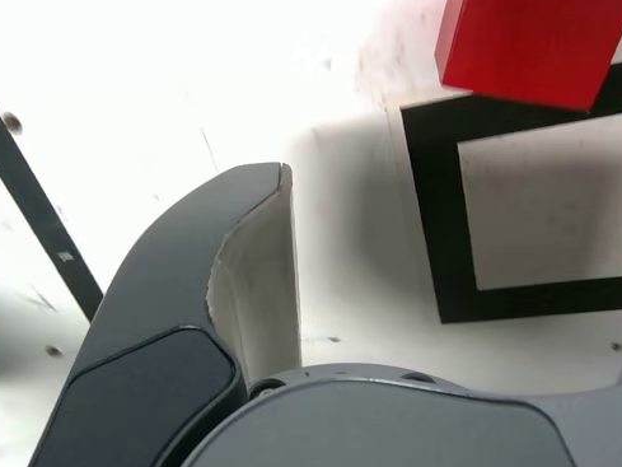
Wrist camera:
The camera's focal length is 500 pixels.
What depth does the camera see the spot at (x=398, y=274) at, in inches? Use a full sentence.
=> Seen from the camera, the spot at (x=398, y=274) lies at a depth of 8.9 in.
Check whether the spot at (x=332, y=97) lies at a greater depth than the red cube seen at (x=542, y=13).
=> Yep.
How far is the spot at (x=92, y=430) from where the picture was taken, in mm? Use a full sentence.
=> The range from the camera to the spot at (x=92, y=430) is 63 mm.
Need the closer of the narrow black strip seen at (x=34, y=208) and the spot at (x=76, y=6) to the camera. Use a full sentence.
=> Of the narrow black strip seen at (x=34, y=208) and the spot at (x=76, y=6), the one in front from the camera's view is the spot at (x=76, y=6).
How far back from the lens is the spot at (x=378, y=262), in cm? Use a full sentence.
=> The distance from the camera to the spot at (x=378, y=262) is 22.3 cm.
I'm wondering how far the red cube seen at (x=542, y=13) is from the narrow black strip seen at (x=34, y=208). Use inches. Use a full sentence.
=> A string stretched from the narrow black strip seen at (x=34, y=208) to the red cube seen at (x=542, y=13) would measure 9.0 in.
